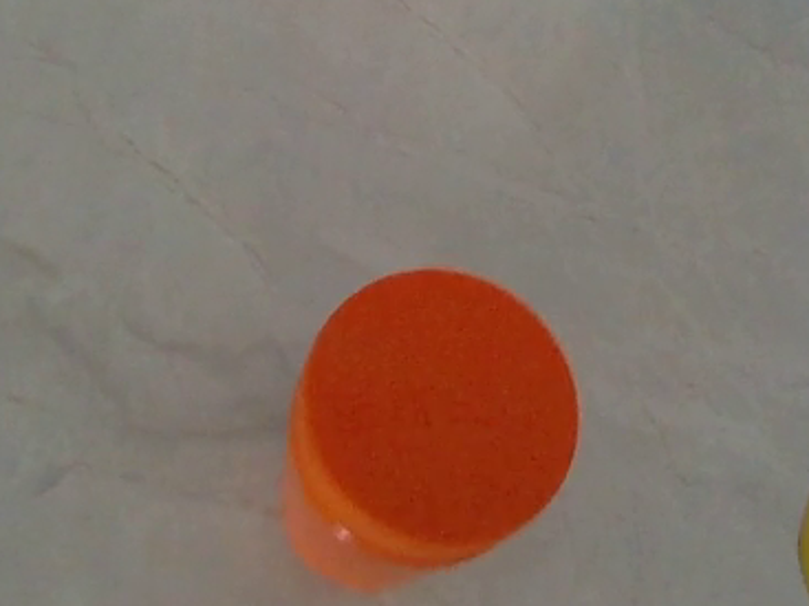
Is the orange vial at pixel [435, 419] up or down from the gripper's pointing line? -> It's down.
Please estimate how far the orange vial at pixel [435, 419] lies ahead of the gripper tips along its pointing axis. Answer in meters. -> Estimated 0.05 m.
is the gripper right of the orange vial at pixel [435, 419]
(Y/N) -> N
